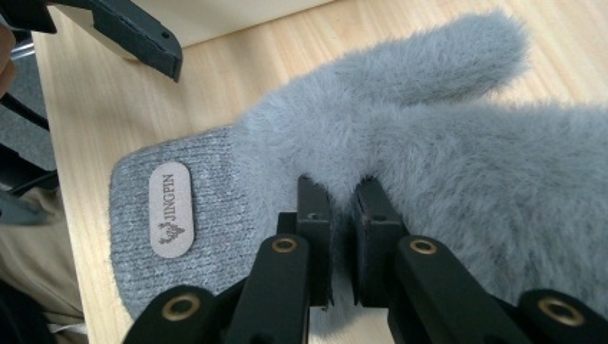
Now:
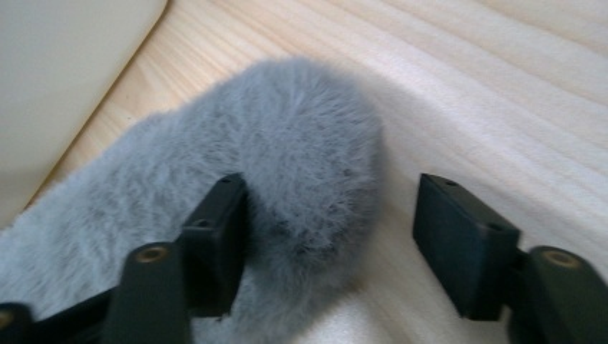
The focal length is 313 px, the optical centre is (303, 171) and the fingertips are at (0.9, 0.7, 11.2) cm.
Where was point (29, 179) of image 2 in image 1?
[224, 26]
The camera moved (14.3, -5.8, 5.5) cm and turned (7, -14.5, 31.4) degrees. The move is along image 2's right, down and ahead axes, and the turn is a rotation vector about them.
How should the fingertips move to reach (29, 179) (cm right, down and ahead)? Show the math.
In image 1: (224, 26)
Lens distortion: small
With the camera's turn undone = (224, 26) rotated by (-7, 14.5, -31.4) degrees = (255, 111)
Shift in x = 255 - 29 = 226 px
Pixels from centre = 255 - 303 = -48 px
Depth = (focal length · move right - pixels from centre · move ahead) / shift = (313 · 14.3 - (-48) · 5.5) / 226 = (4475.9 - (-264)) / 226 = 4739.9 / 226 = 21.0 cm
Right of the camera ≈ -18.6 cm
Down from the camera ≈ 0.5 cm
From the fingertips = (right, down, depth) - fingertips = (-18.6, 0.5, 21.0) - (0.9, 0.7, 11.2) = (-19.5, -0.2, 9.8) cm
Between the fingers? no
